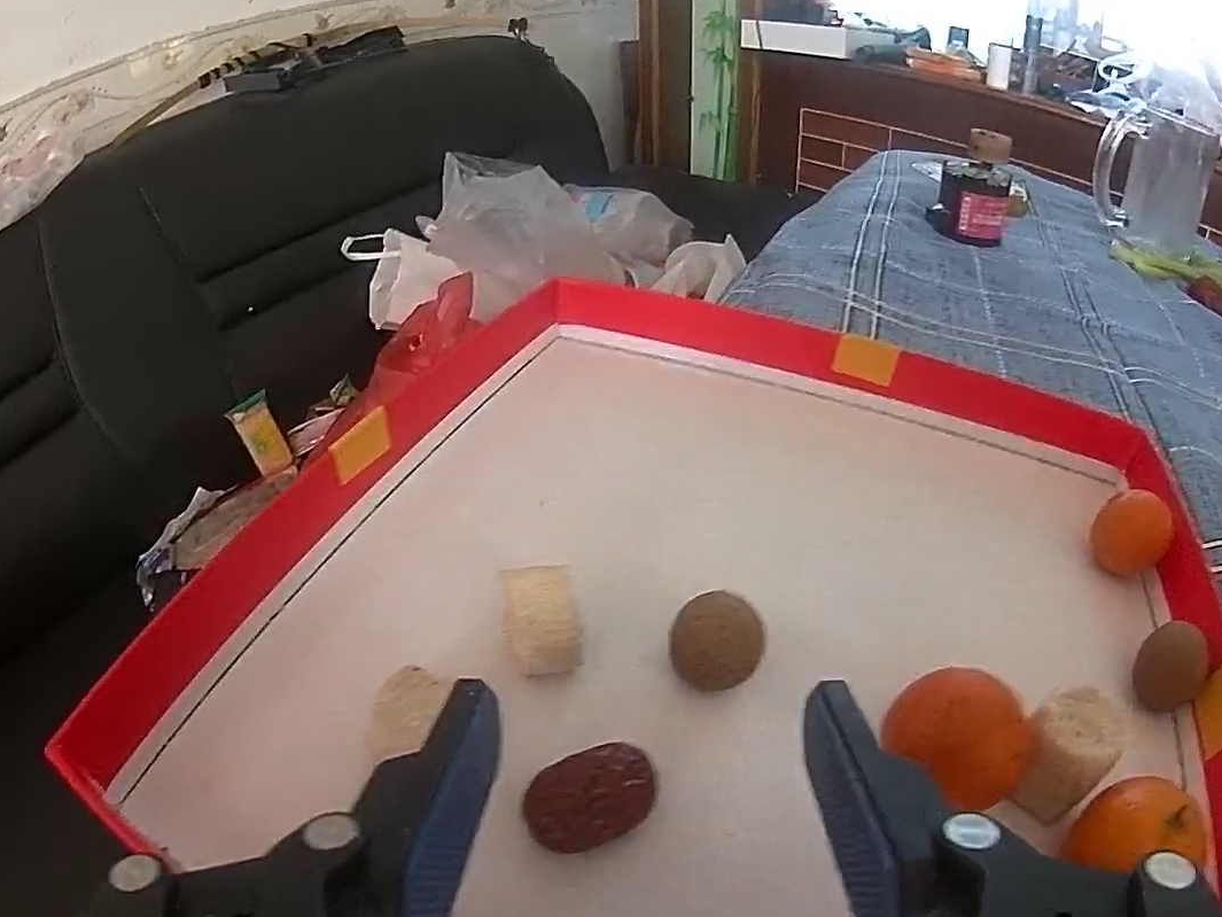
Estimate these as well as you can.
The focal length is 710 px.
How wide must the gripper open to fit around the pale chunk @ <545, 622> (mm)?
Approx. 18 millimetres
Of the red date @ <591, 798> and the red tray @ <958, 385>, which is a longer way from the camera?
The red tray
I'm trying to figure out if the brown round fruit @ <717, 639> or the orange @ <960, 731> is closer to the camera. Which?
The orange
